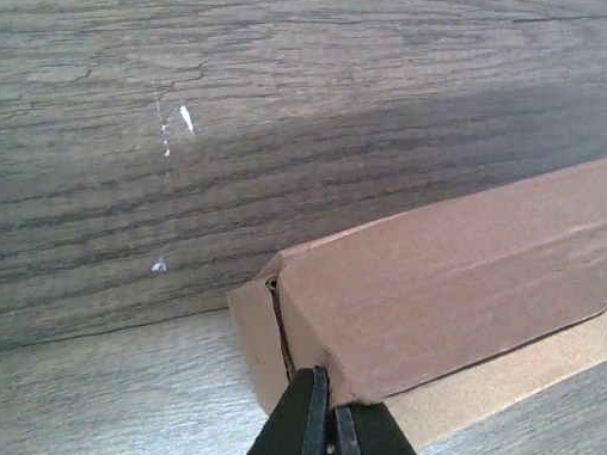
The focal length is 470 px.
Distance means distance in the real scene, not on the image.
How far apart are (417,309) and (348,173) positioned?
130mm

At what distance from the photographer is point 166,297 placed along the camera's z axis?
0.629ft

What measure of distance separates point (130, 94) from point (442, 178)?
0.149 m

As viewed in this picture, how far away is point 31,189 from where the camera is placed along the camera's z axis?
18.4 cm

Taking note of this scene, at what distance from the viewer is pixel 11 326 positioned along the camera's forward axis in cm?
17.7

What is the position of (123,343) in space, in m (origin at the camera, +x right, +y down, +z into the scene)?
(-0.070, 0.045, 0.186)

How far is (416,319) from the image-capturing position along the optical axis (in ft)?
0.305

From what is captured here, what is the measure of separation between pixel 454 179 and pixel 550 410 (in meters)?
0.127

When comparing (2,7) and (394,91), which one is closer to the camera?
(2,7)

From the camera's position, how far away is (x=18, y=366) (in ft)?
0.577

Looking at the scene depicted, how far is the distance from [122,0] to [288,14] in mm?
73

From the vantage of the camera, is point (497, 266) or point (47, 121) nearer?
point (497, 266)

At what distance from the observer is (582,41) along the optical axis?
0.877 ft

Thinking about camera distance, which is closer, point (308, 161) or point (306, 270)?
point (306, 270)

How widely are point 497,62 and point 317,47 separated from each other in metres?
0.103

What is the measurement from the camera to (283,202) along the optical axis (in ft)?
0.685

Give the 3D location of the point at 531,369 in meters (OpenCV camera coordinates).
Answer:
(0.045, 0.028, 0.090)

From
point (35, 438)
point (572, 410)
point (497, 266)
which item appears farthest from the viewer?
point (572, 410)

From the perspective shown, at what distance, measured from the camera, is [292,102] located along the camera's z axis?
21.6 cm

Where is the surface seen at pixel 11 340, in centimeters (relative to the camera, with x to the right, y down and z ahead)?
(-10.7, 4.2, 17.6)

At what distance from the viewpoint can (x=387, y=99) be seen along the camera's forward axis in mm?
229

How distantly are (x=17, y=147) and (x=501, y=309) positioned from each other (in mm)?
183

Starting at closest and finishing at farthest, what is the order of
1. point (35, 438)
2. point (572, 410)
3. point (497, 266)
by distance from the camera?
point (497, 266) → point (35, 438) → point (572, 410)
